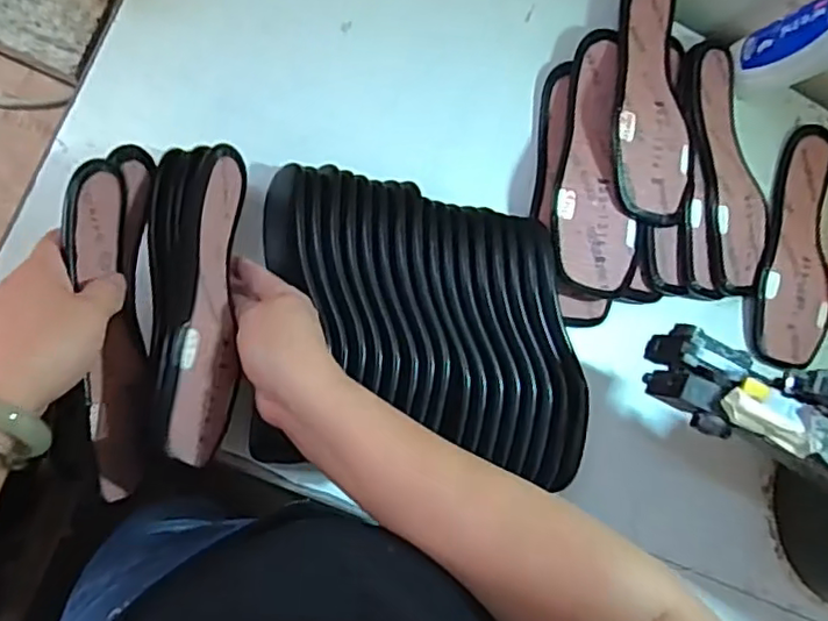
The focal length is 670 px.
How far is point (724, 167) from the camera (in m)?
0.58
